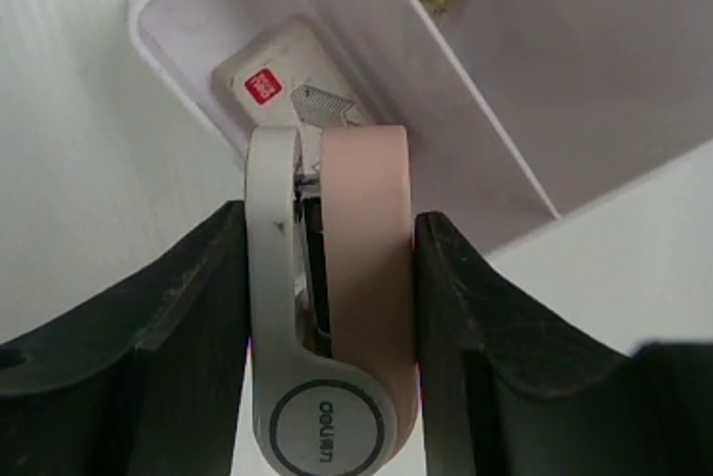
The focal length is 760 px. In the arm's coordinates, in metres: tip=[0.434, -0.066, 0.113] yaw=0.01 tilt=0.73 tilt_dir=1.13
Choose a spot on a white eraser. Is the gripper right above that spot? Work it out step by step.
White eraser: at (284, 81)
Where the gripper would land: (332, 222)
Gap right in the picture: about 0.011 m (measured parallel to the ground, though from here the point appears left of the landing spot)
Gap up in the picture: about 0.016 m
Picture right, in the arm's axes = (cos(yaw), sin(yaw)) = (cos(0.01), sin(0.01)) = (1.000, 0.010)
Picture up, in the arm's axes = (-sin(yaw), cos(yaw)) = (-0.010, 1.000)
Move = gap right * picture right + gap up * picture up = 0.011 * (1.000, 0.010) + 0.016 * (-0.010, 1.000) = (0.011, 0.016) m
Target = tip + move = (0.434, -0.066) + (0.011, 0.016) = (0.445, -0.050) m
Distance to move = sqrt(0.011^2 + 0.016^2) = 0.019 m
Lined up (within 0.02 m)? 0.019 < 0.02, so yes
